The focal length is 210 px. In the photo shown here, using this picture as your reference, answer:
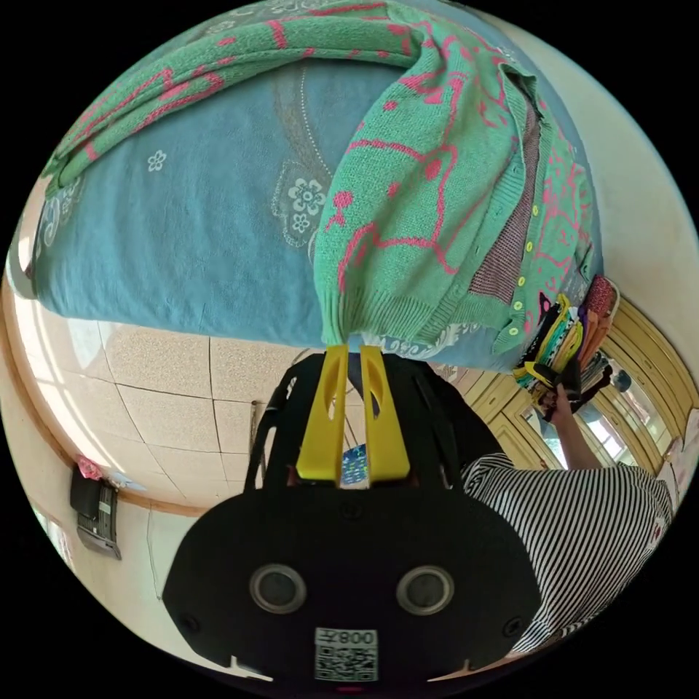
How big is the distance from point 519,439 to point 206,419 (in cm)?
239.0

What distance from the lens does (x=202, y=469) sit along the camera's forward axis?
1201mm

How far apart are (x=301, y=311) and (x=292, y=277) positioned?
3.9 centimetres

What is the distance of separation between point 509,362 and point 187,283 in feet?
2.64

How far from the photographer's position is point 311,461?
0.212ft

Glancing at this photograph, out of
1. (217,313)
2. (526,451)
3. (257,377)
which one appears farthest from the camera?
(526,451)

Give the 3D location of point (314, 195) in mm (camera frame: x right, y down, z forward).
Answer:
(-34, -148, 153)

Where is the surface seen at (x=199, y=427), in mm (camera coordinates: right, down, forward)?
(-857, 400, 928)

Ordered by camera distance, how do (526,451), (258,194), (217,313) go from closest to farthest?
(258,194), (217,313), (526,451)

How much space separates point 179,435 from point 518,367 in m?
1.74

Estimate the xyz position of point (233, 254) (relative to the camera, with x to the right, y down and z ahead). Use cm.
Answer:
(-11.1, -9.5, 15.9)

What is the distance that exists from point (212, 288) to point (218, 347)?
65.8 centimetres

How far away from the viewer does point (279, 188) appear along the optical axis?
0.14 meters

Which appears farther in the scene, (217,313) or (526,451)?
(526,451)

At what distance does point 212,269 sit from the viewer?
158mm

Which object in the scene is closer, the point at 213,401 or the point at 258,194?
the point at 258,194

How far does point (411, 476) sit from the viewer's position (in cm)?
6.2

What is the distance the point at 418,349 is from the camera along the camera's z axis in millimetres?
309

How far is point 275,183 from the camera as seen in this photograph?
0.13 metres

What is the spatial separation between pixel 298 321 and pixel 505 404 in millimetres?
2047

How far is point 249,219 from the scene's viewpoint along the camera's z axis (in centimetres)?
14.6

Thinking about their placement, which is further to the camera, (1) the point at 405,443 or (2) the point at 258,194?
(2) the point at 258,194

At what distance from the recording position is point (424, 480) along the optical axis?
5.9 centimetres
